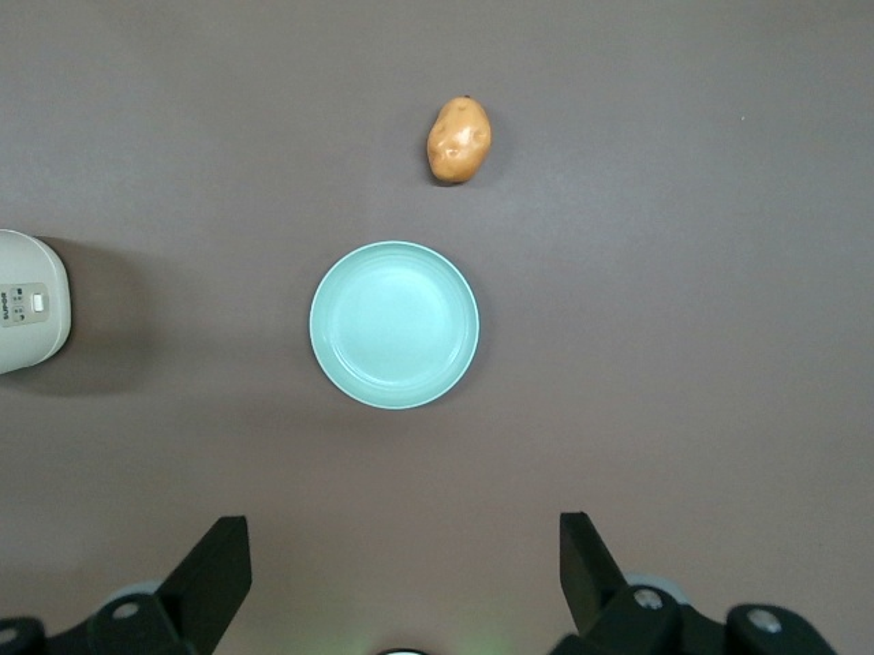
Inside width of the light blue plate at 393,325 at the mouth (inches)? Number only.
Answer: 7.2
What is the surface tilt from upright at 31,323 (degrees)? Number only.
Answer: 2
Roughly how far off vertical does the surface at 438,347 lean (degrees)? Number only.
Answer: 86
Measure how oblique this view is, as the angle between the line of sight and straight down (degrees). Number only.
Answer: 7
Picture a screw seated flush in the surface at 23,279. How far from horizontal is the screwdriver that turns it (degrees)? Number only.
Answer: 4
